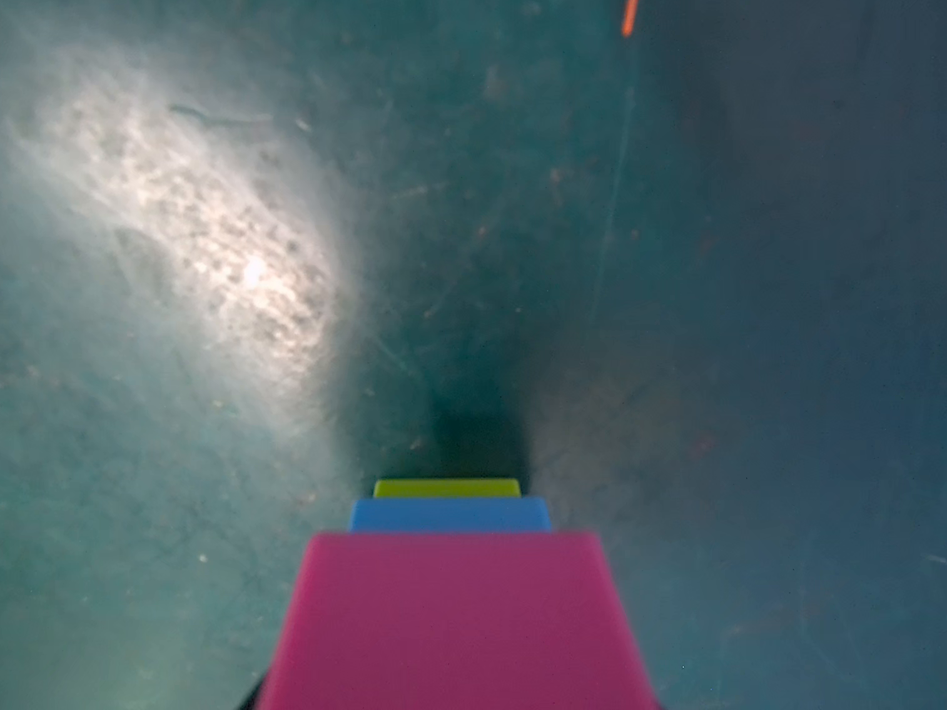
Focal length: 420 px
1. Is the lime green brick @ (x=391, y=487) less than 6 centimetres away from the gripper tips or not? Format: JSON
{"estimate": true}
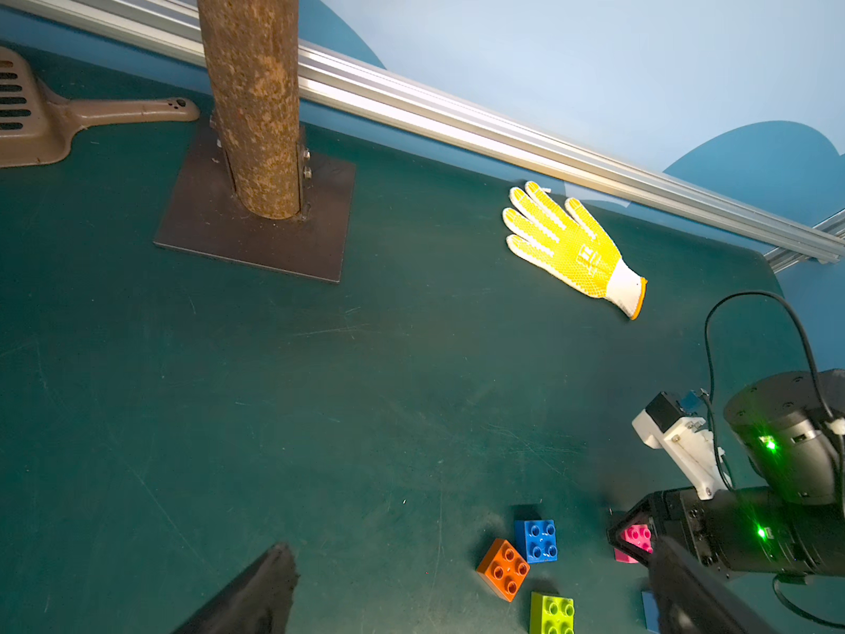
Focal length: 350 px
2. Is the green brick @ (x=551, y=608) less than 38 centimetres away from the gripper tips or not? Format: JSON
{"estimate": true}
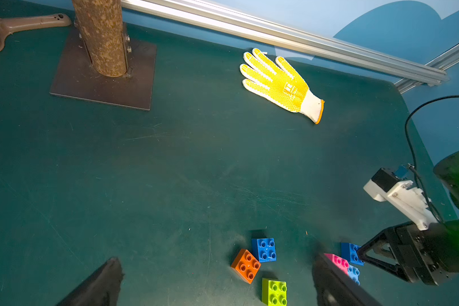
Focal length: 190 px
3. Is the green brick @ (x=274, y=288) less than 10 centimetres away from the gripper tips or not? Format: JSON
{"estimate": false}
